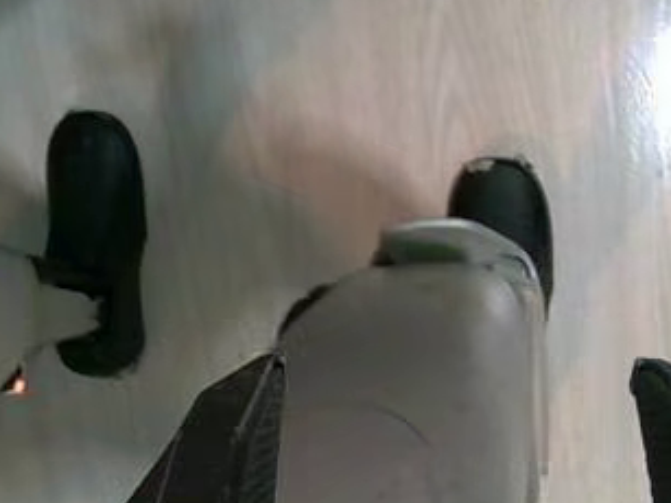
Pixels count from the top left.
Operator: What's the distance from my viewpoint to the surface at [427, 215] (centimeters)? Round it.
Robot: 62 cm.
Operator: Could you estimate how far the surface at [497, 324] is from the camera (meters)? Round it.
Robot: 0.24 m.
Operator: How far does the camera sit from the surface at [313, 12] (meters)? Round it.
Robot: 0.60 m.
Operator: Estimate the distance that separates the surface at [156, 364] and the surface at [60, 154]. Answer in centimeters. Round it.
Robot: 17 cm.
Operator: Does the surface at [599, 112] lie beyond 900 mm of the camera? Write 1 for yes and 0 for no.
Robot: 0
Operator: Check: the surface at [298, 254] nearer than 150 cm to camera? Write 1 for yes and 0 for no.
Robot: 1
